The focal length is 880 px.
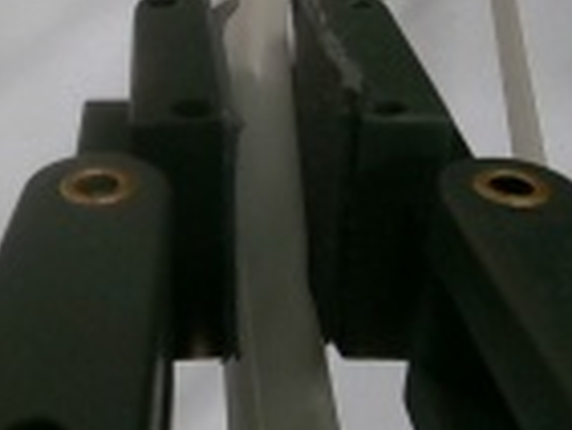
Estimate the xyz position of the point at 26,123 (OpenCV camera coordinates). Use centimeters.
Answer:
(-7.7, -2.7, 25.4)

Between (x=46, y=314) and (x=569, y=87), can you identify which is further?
(x=569, y=87)

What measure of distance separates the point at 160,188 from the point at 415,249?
0.028 meters

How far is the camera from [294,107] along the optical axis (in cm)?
10.5

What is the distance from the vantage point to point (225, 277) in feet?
0.292

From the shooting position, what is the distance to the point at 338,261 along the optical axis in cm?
9.1

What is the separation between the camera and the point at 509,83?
338mm

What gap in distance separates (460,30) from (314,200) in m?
0.264

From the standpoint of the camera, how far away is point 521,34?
35.3cm

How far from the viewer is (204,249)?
0.288 ft

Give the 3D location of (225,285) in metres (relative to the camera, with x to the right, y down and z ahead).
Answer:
(-0.006, 0.007, 0.089)

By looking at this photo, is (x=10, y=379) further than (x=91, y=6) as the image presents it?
No

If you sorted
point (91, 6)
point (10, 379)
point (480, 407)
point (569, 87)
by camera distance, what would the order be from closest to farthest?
point (10, 379), point (480, 407), point (91, 6), point (569, 87)

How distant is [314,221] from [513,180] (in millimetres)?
22

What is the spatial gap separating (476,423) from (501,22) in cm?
28.9

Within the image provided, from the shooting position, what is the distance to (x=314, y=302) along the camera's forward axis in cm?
9.5

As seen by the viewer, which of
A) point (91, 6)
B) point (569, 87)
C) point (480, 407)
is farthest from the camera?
point (569, 87)

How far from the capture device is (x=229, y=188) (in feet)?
0.286

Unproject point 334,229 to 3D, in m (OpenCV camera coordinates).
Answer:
(0.005, 0.001, 0.090)

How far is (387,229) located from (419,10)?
265 millimetres

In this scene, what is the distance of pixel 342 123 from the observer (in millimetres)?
88

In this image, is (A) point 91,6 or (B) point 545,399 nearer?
(B) point 545,399

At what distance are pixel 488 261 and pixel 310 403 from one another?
0.025 meters
